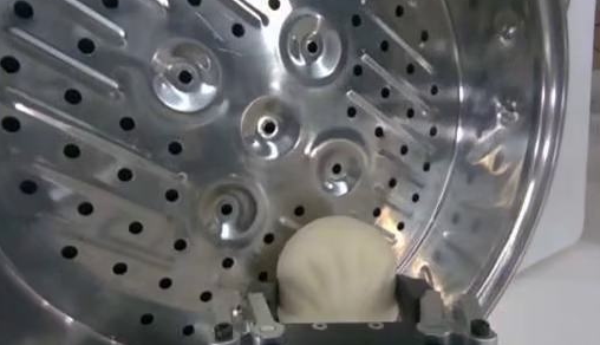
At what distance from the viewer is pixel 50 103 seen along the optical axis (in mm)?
178

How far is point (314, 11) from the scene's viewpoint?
21.9 cm

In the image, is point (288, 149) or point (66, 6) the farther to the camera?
point (288, 149)

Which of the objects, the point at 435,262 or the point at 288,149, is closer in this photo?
the point at 288,149

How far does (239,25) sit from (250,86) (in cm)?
3.1

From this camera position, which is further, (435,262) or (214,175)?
(435,262)

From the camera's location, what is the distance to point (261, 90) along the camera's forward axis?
0.708ft

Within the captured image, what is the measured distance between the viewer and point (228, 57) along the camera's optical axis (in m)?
0.21

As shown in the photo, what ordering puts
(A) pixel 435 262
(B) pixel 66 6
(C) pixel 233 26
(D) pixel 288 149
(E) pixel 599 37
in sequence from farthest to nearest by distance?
(E) pixel 599 37 > (A) pixel 435 262 > (D) pixel 288 149 > (C) pixel 233 26 > (B) pixel 66 6

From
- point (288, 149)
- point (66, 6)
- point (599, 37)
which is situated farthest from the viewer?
point (599, 37)

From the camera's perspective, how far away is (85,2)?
0.18 meters

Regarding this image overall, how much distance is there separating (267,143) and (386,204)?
0.310 feet

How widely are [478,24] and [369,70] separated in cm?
7.0

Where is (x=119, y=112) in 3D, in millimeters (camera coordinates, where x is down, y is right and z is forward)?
(-28, -85, 191)

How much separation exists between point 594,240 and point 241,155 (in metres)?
0.66

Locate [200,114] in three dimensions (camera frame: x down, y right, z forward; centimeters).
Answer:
(-3.0, -5.1, 20.6)

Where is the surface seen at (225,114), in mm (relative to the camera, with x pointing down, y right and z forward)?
(-31, -39, 211)

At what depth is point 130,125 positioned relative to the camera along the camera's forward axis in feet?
0.64

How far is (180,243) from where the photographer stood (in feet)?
0.71

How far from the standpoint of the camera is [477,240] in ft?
0.81

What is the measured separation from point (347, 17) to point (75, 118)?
0.497 feet

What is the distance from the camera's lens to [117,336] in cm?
19.9

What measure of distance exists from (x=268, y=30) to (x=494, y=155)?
0.519ft
